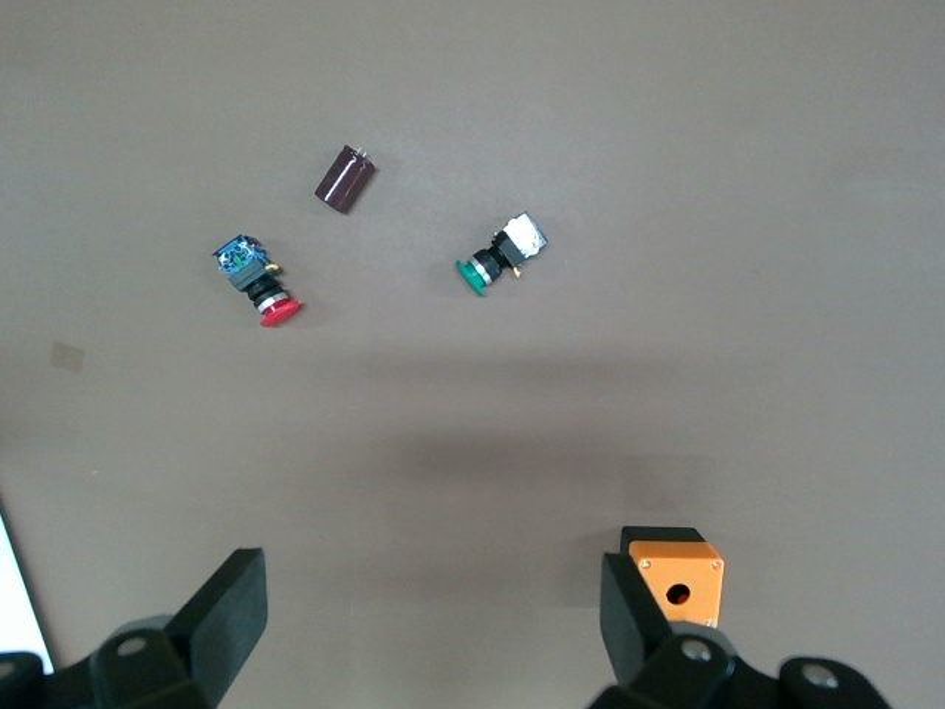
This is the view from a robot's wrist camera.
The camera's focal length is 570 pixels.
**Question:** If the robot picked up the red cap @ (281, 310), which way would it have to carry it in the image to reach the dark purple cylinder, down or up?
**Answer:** Up

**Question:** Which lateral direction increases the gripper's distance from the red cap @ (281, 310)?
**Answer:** Right

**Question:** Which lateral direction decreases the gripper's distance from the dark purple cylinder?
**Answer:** Left

